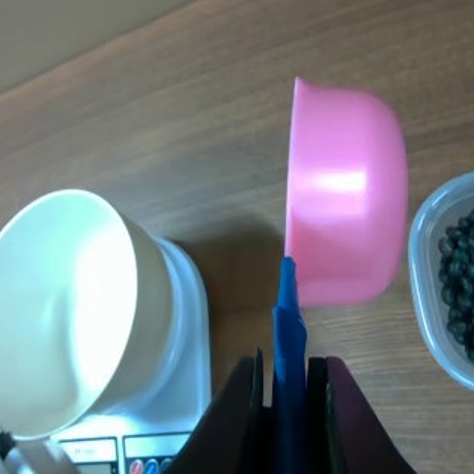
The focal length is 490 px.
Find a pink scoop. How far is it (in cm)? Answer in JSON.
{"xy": [346, 208], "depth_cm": 12.7}
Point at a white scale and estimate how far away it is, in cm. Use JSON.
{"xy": [125, 441], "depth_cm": 36.6}
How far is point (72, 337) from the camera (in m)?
0.397
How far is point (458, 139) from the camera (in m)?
0.347
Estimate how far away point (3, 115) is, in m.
0.608
